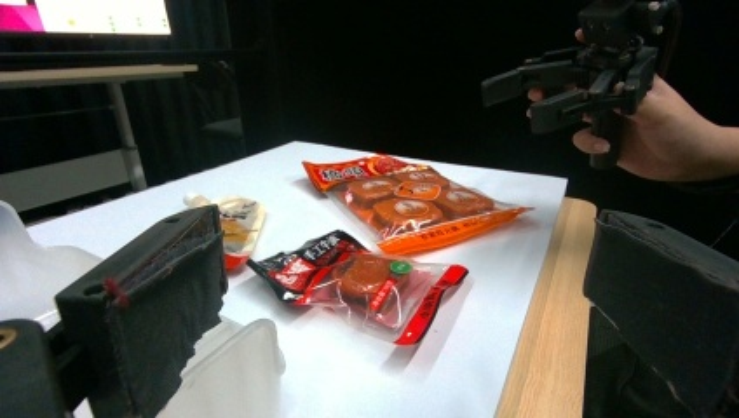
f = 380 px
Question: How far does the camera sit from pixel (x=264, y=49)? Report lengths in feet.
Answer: approximately 4.9 feet

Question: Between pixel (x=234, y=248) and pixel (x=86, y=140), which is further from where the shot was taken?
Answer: pixel (x=86, y=140)

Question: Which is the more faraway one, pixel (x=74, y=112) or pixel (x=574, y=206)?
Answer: pixel (x=74, y=112)

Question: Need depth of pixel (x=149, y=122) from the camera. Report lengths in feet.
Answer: approximately 7.2 feet

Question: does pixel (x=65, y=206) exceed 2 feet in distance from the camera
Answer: yes

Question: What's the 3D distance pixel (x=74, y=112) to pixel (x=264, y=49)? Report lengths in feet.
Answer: approximately 3.1 feet

